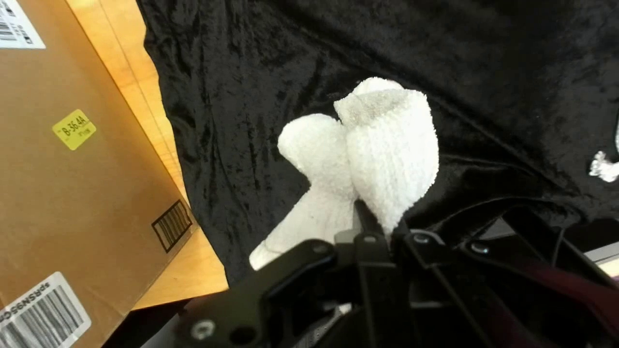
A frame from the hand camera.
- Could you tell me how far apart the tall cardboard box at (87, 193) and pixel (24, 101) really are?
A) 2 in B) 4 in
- B
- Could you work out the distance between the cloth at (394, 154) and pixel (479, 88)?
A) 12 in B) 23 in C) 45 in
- A
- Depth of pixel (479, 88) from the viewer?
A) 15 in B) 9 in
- A
